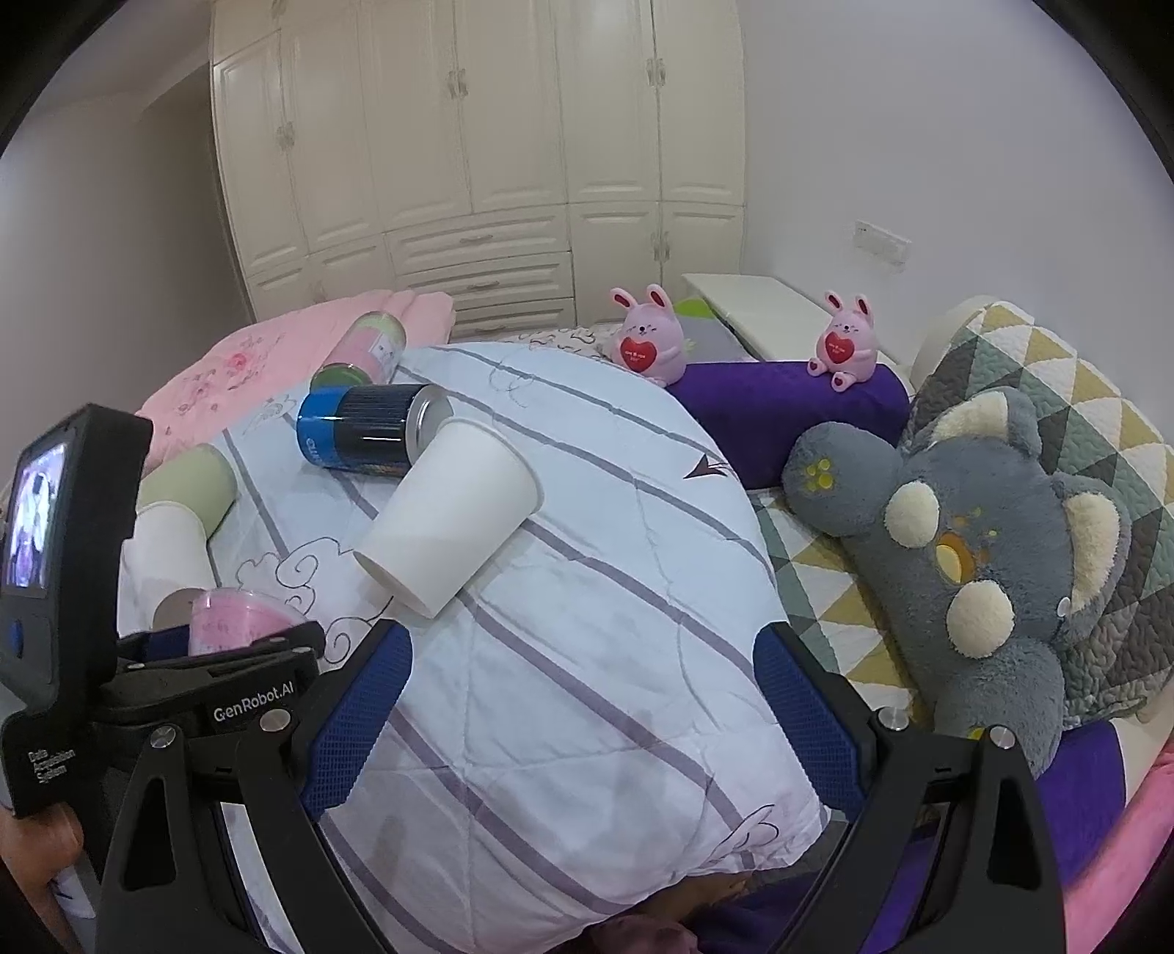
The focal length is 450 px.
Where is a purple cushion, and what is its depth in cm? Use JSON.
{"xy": [756, 409], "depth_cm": 64.1}
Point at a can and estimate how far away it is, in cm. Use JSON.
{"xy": [376, 428], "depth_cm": 27.2}
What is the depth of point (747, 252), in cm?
169.0
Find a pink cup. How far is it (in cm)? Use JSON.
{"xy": [226, 617], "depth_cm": 14.8}
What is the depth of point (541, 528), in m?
0.26
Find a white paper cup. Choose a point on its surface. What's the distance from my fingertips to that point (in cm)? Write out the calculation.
Where the fingertips would meet: at (583, 627), depth ~ 12.9 cm
White paper cup: at (470, 488), depth ~ 21.1 cm
Ahead = object depth - fingertip depth = 21.1 - 12.9 = 8.2 cm
Right of the fingertips ~ -5.3 cm
Down from the fingertips ~ -4.3 cm
Straight-line distance = sqrt(ahead**2 + right**2 + down**2) = sqrt(8.2**2 + (-5.3)**2 + (-4.3)**2) = 10.7 cm
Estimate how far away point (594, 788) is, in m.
0.15
